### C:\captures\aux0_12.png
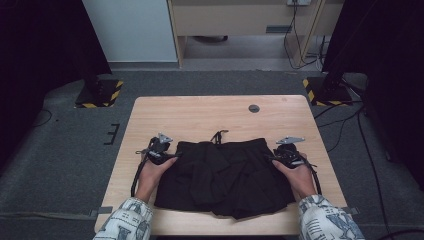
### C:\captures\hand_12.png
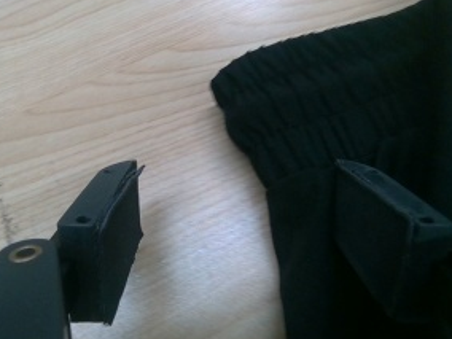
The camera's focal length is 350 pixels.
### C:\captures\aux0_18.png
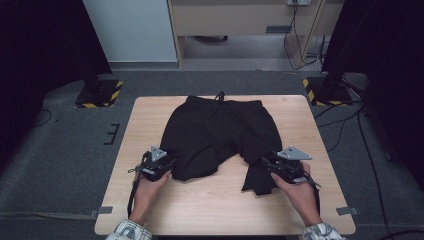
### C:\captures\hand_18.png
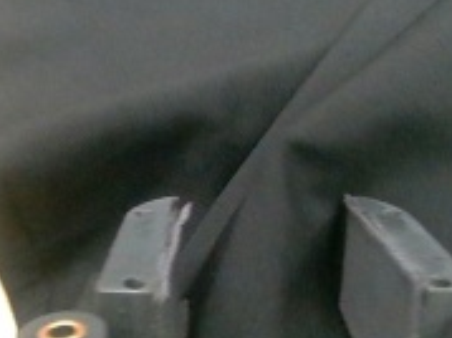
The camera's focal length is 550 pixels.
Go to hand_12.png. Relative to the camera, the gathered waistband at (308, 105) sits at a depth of 4.5 inches.
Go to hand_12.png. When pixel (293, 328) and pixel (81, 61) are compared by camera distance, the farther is pixel (81, 61).
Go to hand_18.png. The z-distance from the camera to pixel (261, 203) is 4.3 inches.
